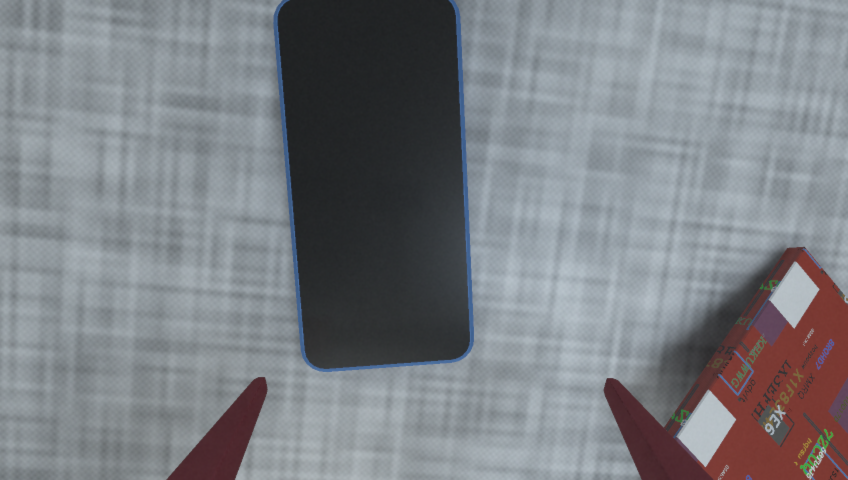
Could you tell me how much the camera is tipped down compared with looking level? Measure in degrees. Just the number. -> 84
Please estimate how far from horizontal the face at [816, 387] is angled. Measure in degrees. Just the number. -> 15
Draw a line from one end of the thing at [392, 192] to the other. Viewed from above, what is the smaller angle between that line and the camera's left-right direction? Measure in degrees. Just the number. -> 87
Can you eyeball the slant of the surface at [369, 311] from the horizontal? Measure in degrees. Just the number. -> 0
